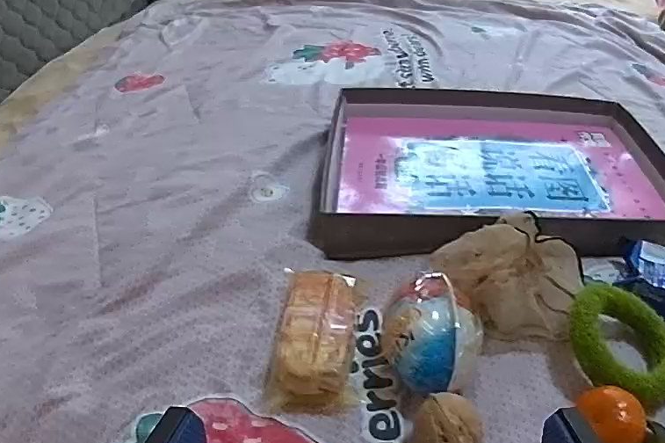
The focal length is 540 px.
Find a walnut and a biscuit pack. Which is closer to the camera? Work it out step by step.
Walnut: pixel (446, 429), depth ~ 23.4 cm
Biscuit pack: pixel (311, 341), depth ~ 27.8 cm
Comparison: 23.4 < 27.8
Closer: walnut
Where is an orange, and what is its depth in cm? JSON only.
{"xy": [610, 417], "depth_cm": 22.6}
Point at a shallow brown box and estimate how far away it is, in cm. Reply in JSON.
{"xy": [351, 231], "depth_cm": 36.5}
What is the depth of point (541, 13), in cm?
85.7
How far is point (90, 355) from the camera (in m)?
0.285
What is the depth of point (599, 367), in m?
0.254
